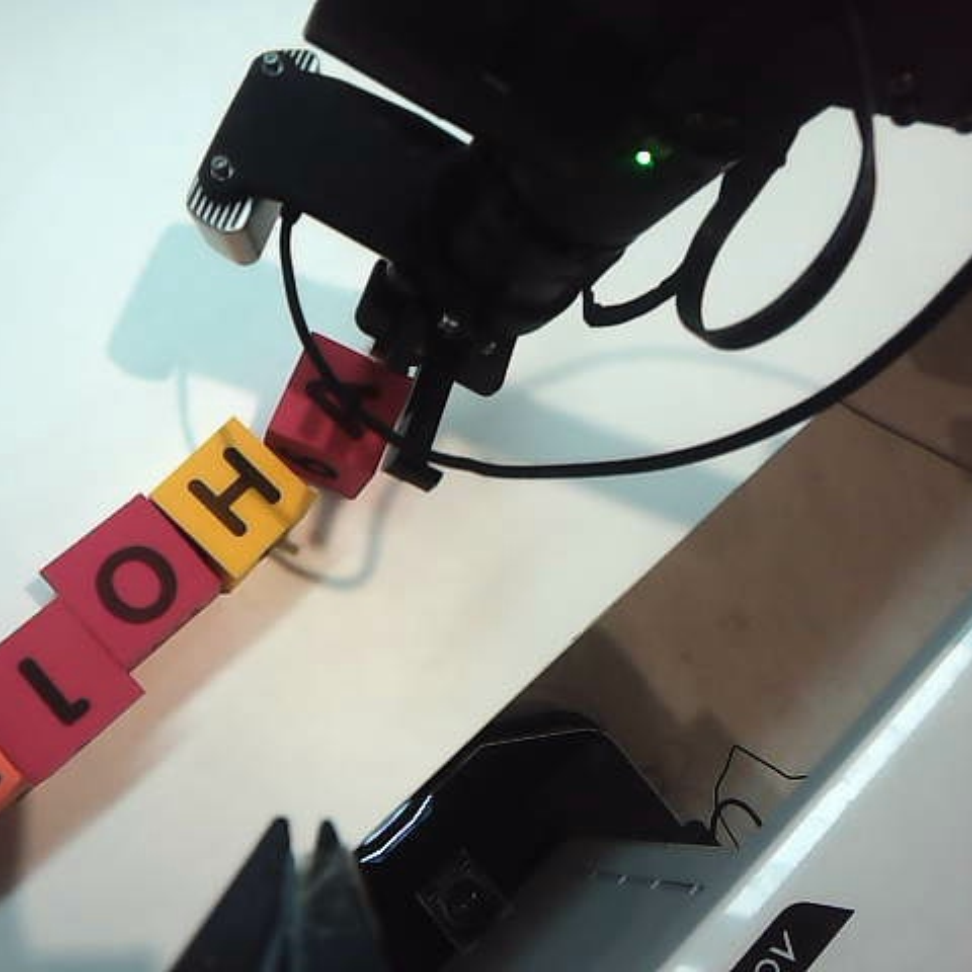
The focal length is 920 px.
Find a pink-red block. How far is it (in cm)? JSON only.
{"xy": [45, 689], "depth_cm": 35.7}
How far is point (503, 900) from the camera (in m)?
1.110
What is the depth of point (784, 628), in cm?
134.6
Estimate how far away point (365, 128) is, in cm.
29.1
